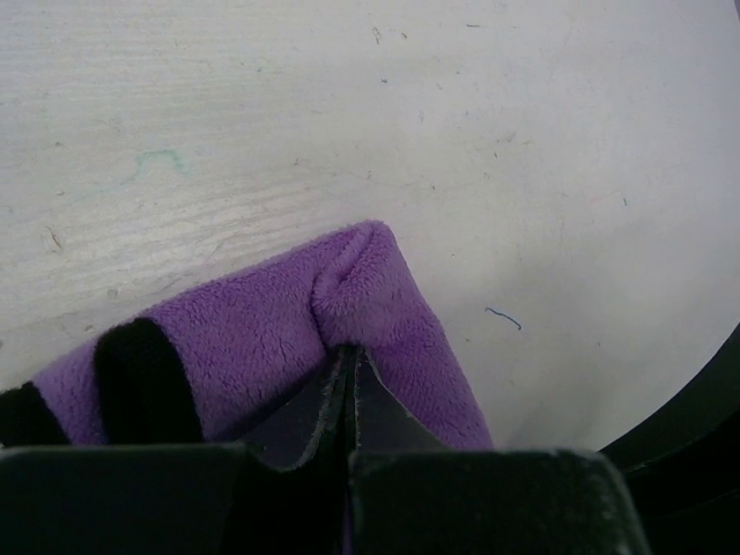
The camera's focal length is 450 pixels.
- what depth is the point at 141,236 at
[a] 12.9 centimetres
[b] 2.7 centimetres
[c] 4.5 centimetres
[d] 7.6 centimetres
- a
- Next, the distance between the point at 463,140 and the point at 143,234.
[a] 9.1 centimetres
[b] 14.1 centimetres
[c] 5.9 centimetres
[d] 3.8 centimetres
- b
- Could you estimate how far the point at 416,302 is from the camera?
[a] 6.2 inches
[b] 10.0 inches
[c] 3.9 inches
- a
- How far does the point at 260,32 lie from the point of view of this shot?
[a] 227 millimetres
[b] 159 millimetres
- b
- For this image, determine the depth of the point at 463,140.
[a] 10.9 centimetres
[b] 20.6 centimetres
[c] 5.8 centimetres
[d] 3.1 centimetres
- b
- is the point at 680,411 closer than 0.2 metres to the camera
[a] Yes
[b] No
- a
